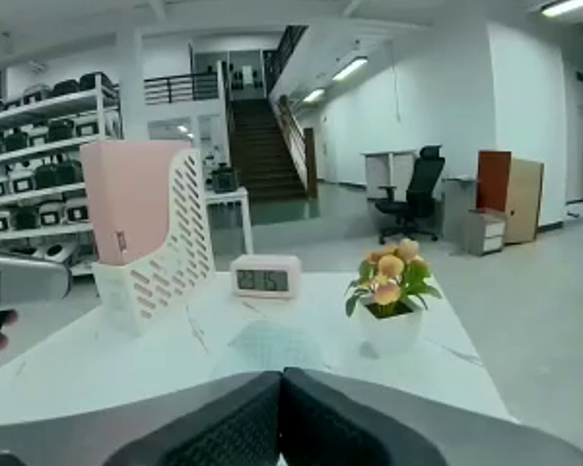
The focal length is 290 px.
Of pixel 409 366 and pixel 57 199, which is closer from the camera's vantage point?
pixel 409 366

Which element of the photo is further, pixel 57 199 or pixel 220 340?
pixel 57 199

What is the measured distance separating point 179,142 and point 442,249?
2868mm

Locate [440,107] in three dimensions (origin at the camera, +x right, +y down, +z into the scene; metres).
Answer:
(1.847, -1.542, 3.249)

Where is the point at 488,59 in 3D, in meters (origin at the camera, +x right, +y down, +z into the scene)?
(2.060, -1.792, 2.448)

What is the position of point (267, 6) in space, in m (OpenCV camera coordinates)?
(-0.263, -2.531, 2.780)

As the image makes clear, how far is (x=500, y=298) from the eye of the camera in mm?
1767

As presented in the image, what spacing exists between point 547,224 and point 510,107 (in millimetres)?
1481

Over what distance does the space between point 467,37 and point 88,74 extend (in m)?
3.952

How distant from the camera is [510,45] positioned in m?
2.411

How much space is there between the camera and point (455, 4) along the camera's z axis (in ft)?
8.564

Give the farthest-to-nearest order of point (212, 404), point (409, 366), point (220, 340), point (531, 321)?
point (531, 321), point (220, 340), point (409, 366), point (212, 404)

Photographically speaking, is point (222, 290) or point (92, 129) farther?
point (92, 129)

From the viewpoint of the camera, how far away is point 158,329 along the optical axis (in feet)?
1.550

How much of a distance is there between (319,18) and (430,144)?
2.069 m

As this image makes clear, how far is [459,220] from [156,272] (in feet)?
10.393

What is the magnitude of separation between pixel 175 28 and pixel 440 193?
138.37 inches

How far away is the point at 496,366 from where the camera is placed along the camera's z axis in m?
1.189

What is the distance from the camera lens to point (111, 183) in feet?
1.313

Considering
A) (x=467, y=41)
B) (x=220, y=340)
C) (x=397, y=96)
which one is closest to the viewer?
(x=220, y=340)

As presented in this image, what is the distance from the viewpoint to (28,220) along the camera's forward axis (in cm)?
245.1

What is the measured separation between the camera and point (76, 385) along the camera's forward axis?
0.325m

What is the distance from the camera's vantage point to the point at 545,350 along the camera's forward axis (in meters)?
1.196
